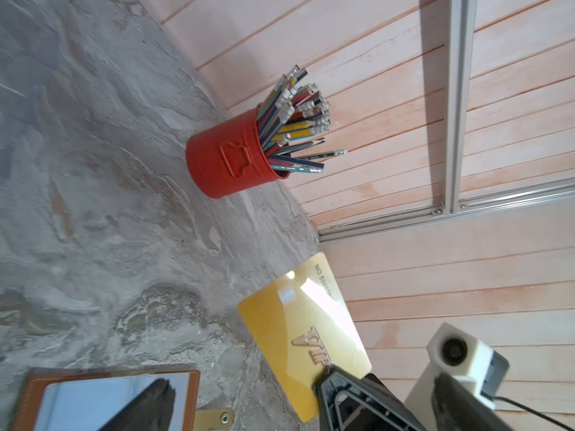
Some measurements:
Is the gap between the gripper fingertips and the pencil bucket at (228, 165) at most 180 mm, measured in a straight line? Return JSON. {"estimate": false}
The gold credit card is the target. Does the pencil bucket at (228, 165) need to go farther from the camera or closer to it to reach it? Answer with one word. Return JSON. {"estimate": "closer"}
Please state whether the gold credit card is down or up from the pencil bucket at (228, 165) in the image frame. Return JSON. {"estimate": "down"}
